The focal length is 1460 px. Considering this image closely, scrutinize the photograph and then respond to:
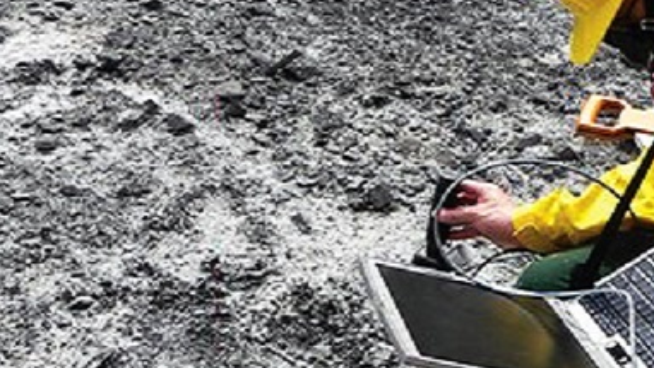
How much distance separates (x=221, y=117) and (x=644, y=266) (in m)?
1.92

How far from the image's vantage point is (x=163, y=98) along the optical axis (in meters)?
5.13

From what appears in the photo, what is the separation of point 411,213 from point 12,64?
1649 mm

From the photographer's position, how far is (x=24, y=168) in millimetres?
4818

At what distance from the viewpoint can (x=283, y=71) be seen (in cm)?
524

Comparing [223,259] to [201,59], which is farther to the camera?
[201,59]

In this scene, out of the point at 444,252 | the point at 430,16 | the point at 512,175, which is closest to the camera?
the point at 444,252

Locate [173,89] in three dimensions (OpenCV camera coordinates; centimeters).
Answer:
(-53, -33, 517)

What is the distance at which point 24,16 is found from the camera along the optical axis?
18.4 feet

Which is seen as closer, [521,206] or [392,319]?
[392,319]

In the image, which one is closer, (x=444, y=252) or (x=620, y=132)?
(x=444, y=252)

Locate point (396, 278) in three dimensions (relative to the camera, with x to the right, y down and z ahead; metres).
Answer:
(0.16, 0.22, 3.43)

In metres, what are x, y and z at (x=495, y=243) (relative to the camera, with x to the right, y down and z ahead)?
(0.46, 0.16, 3.98)

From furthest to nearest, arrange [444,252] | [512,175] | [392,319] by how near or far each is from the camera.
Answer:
[512,175] → [444,252] → [392,319]

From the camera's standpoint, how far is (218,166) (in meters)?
4.81

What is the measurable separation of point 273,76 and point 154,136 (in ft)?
1.70

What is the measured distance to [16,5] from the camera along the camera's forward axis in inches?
223

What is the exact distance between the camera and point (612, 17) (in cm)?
300

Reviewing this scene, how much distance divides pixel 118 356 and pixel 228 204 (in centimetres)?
74

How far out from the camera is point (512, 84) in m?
5.14

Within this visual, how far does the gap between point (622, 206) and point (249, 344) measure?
3.82 ft

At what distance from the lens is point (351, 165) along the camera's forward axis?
4795 mm

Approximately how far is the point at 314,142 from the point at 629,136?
1.05 m
